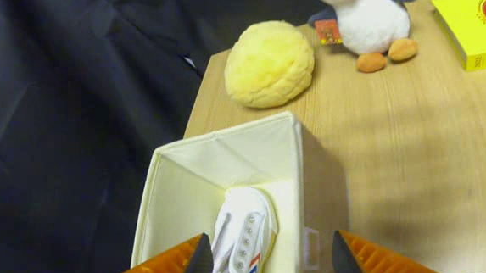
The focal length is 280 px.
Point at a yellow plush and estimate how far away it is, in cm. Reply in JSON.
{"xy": [270, 58], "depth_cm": 40.0}
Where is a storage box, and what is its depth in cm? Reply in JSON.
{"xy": [263, 153], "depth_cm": 30.8}
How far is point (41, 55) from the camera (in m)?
0.59
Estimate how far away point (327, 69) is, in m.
0.47
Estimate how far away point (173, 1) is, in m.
0.73
